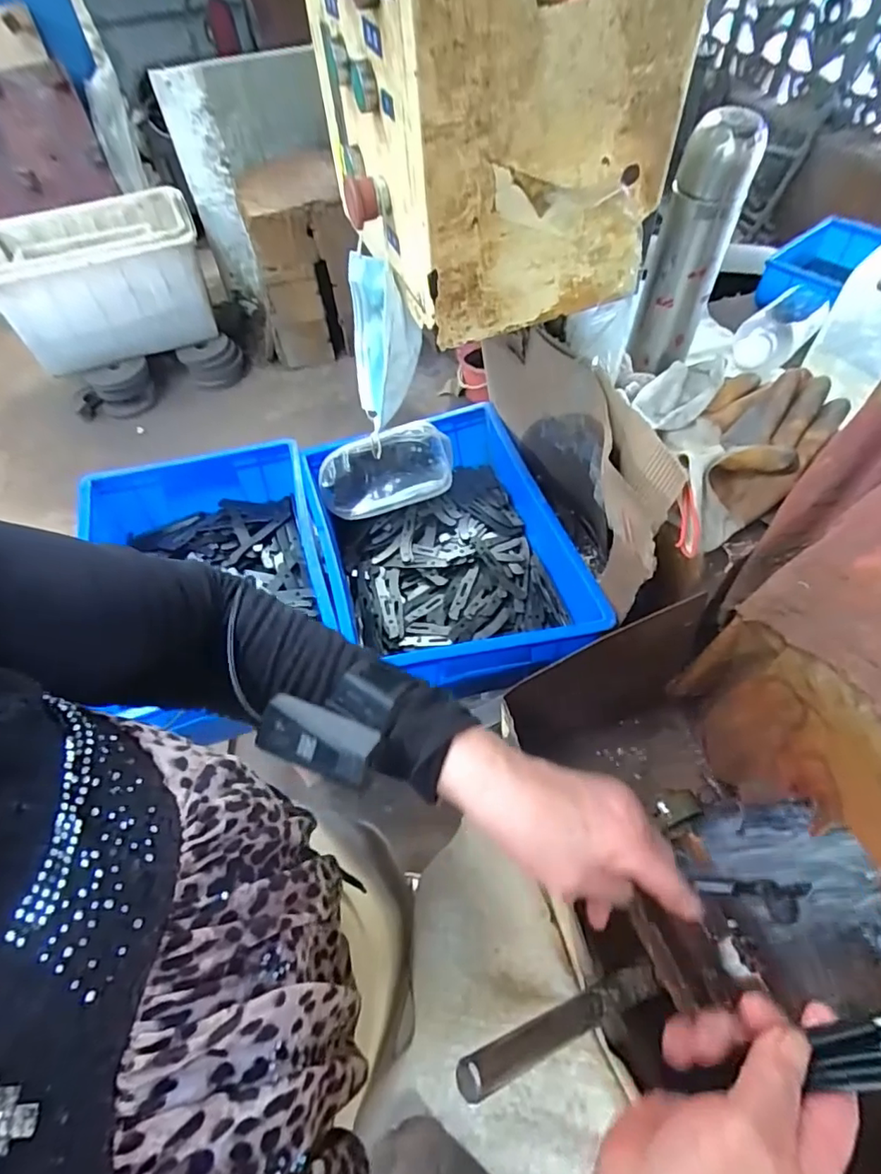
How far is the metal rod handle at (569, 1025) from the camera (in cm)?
34.7
